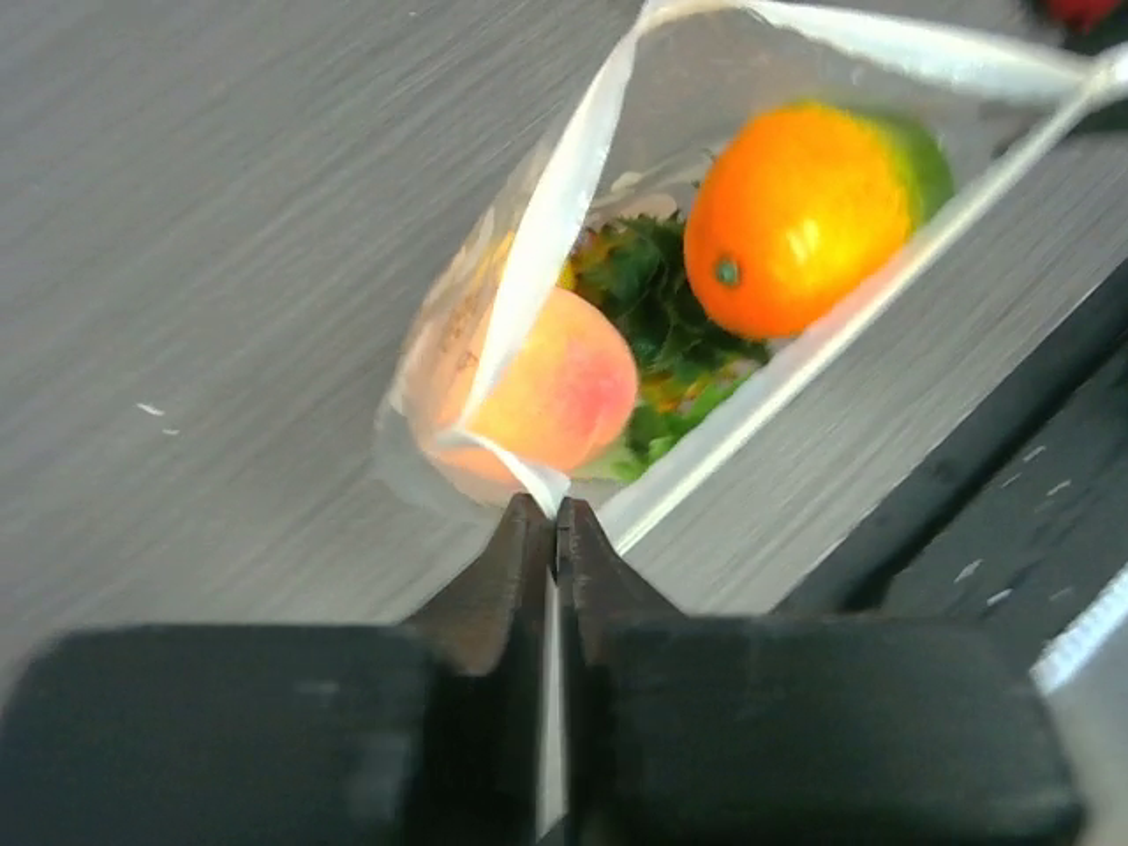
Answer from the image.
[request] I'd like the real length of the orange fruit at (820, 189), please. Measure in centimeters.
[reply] About 7.8 cm
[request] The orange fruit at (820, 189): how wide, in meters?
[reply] About 0.052 m
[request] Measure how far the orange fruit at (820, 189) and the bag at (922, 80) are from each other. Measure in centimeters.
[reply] About 5.2 cm
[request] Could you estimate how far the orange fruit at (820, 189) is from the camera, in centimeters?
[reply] About 17.8 cm
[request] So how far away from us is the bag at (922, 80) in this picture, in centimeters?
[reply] About 19.2 cm
